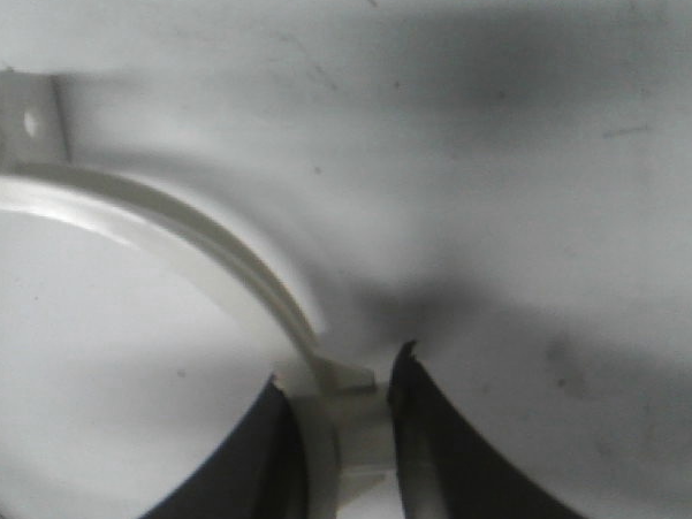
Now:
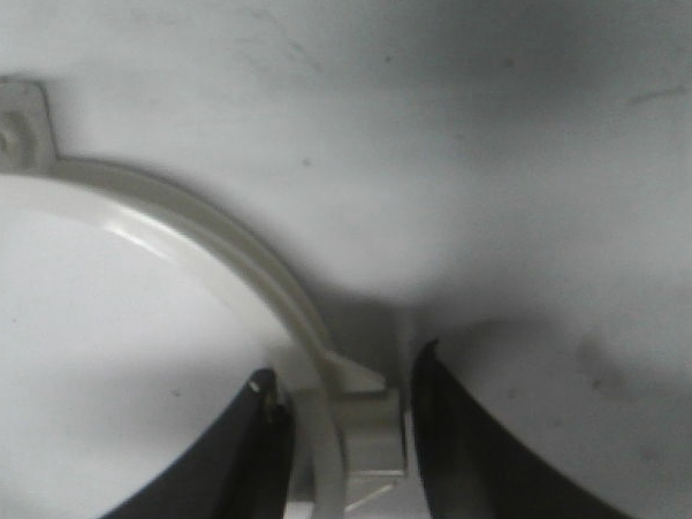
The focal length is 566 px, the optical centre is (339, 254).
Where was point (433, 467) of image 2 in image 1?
on the gripper
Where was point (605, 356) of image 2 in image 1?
[570, 358]
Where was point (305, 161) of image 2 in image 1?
[317, 169]
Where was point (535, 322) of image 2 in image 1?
[511, 325]
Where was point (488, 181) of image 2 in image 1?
[477, 197]
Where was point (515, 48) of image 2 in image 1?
[507, 84]
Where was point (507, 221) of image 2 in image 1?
[491, 233]
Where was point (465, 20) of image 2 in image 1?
[466, 56]
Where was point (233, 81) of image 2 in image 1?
[258, 94]
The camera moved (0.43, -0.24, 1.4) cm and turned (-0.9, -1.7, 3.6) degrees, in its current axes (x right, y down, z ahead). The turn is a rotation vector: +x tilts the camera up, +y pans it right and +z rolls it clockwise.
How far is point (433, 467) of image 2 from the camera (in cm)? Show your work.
In image 1: it moves with the camera, so can't triangulate
Depth by eye ≈ 9.9 cm
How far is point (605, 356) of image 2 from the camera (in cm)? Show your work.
In image 1: (570, 358)
Lens distortion: small
Corrected for the turn = (570, 358) rotated by (0.9, 1.7, -3.6) degrees = (595, 335)
Parallax in y = 335 - 356 = -21 px
Pixels from centre = 335 - 254 = 81 px
Depth = (focal length · move down - pixels from centre · move ahead) / parallax = (566 · (-0.24) - 81 · 1.4) / (-21) = (-135.84 - 113.4) / (-21) = -249.24 / (-21) = 11.9 cm
